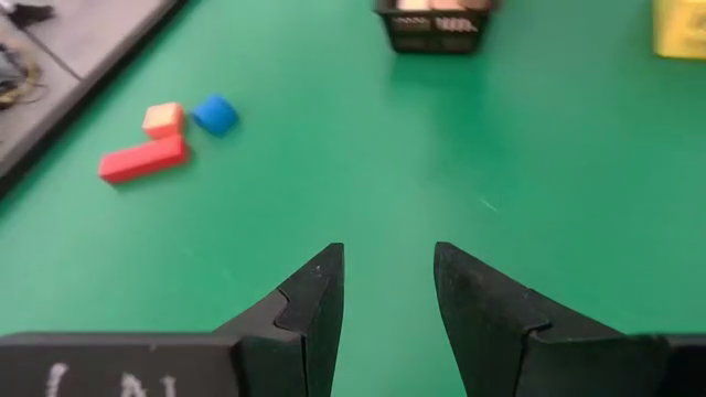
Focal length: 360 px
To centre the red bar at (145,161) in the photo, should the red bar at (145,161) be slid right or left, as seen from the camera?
right
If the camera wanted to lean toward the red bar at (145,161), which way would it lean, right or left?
left
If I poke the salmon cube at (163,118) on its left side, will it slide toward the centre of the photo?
yes
